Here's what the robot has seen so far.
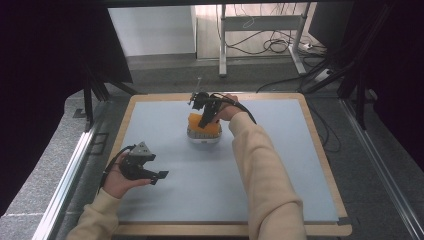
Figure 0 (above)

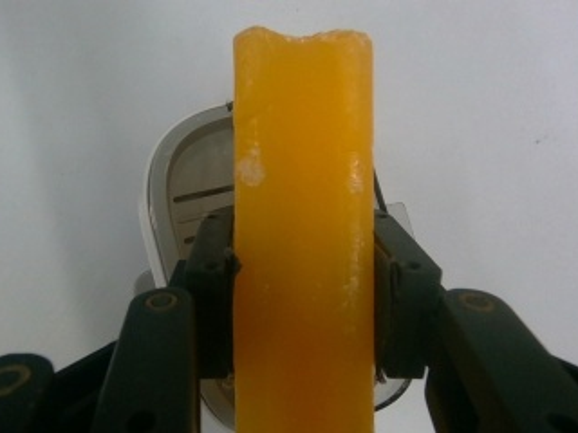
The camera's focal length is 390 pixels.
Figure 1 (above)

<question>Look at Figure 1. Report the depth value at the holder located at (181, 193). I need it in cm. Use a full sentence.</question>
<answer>Along the camera's viewing axis, the holder located at (181, 193) is 14.8 centimeters out.</answer>
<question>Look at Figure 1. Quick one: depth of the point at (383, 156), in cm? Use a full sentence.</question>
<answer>The depth of the point at (383, 156) is 20.3 centimeters.</answer>
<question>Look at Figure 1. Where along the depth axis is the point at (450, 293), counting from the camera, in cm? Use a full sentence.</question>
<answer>The depth of the point at (450, 293) is 7.6 centimeters.</answer>
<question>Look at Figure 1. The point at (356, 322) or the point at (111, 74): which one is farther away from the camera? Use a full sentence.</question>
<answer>Between the point at (356, 322) and the point at (111, 74), the greater distance from the camera belongs to the point at (111, 74).</answer>
